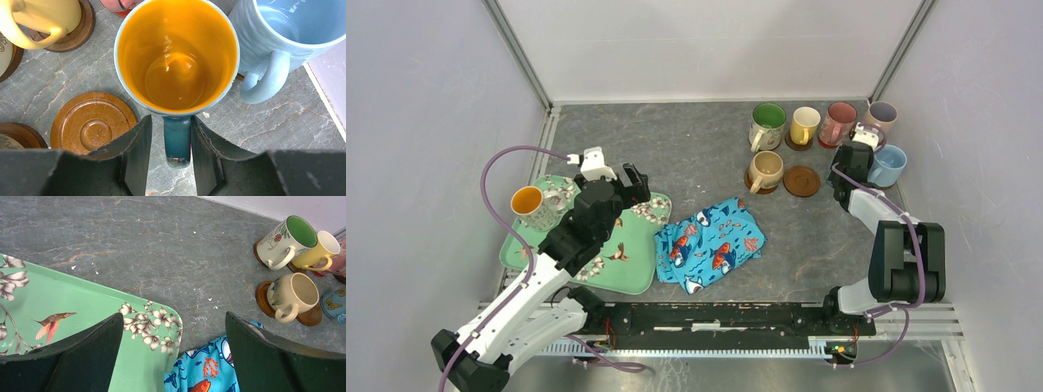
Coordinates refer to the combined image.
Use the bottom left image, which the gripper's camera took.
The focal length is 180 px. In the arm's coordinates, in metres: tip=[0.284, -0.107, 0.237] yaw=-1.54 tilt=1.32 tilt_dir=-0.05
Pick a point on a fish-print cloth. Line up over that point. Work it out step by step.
Fish-print cloth: pixel (208, 367)
Spot straight below the gripper: (141, 349)
Offset right in the image ≈ 0.132 m
Offset up in the image ≈ -0.035 m
Image right, in the arm's axes = (cos(yaw), sin(yaw)) = (cos(-1.54), sin(-1.54)) = (0.031, -1.000)
Image up, in the arm's axes = (-sin(yaw), cos(yaw)) = (1.000, 0.031)
Move = offset right × image right + offset up × image up = 0.132 × (0.031, -1.000) + (-0.035) × (1.000, 0.031) = (-0.031, -0.133) m
Goal = tip + move = (0.284, -0.107) + (-0.031, -0.133) = (0.253, -0.240) m
Distance to move = √((-0.031)² + (-0.133)²) = 0.137 m
Already lined up (within 0.02 m)? 0.137 ≥ 0.02, so no
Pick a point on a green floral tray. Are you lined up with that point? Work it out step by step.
Green floral tray: pixel (81, 298)
Spot straight below the gripper: (141, 349)
Offset right in the image ≈ -0.122 m
Offset up in the image ≈ 0.091 m
Image right, in the arm's axes = (cos(yaw), sin(yaw)) = (cos(-1.54), sin(-1.54)) = (0.031, -1.000)
Image up, in the arm's axes = (-sin(yaw), cos(yaw)) = (1.000, 0.031)
Move = offset right × image right + offset up × image up = -0.122 × (0.031, -1.000) + 0.091 × (1.000, 0.031) = (0.087, 0.125) m
Goal = tip + move = (0.284, -0.107) + (0.087, 0.125) = (0.371, 0.018) m
Distance to move = √(0.087² + 0.125²) = 0.152 m
Lined up (within 0.02 m)? 0.152 ≥ 0.02, so no
